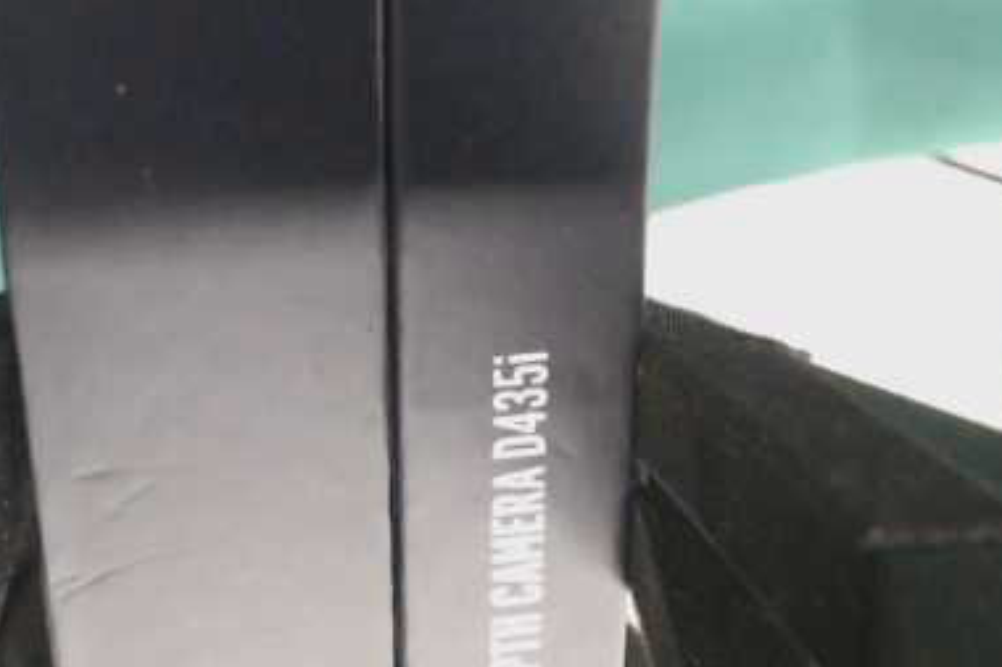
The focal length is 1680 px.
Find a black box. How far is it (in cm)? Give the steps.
Position in the image: (328, 217)
Edges: (3, 235), (644, 235)
Span in pixels = 644 - 3 = 641 px
Actual span ≈ 5.0 cm
Distance from the camera = focal length * actual span / span in pixels = 1680 * 5.0 / 641 = 13.1 cm
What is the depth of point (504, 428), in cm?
13.8
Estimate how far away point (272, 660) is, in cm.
14.4
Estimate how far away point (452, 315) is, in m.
0.134
